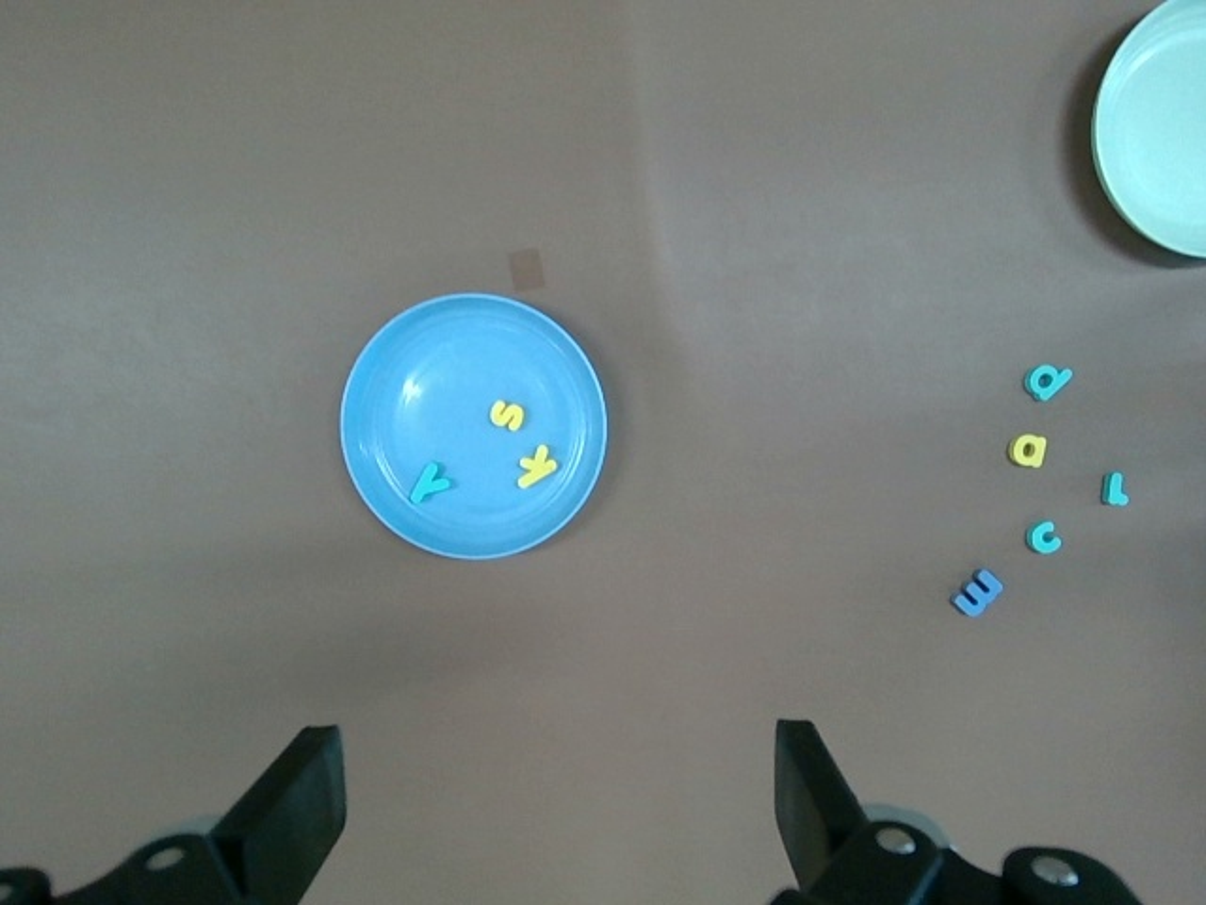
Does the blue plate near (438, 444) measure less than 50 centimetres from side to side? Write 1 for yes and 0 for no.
1
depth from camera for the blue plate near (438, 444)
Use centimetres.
Around 56.2 centimetres.
